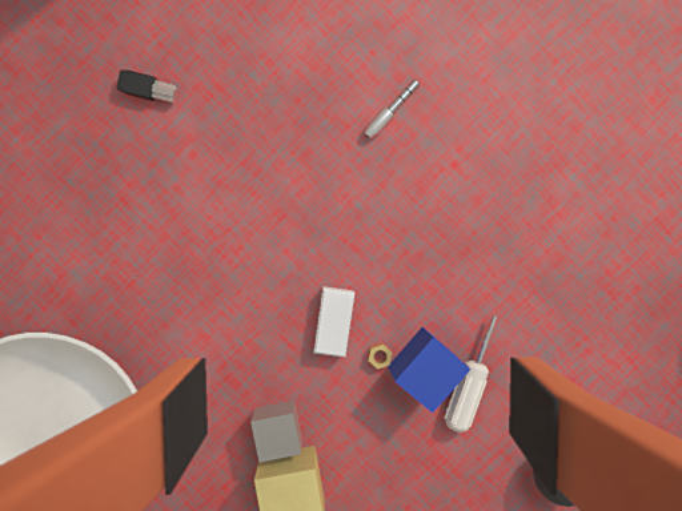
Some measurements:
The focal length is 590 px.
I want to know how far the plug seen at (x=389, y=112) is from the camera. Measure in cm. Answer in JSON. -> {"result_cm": 42.1}
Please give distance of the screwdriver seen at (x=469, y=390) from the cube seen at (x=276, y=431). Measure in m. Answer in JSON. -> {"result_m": 0.142}
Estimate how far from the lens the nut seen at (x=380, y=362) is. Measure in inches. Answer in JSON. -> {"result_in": 17.2}
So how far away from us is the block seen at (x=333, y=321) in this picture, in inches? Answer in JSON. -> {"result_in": 16.6}
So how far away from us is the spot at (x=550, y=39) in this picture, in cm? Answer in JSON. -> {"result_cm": 43.3}
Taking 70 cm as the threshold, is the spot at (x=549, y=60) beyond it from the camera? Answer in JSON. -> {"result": false}
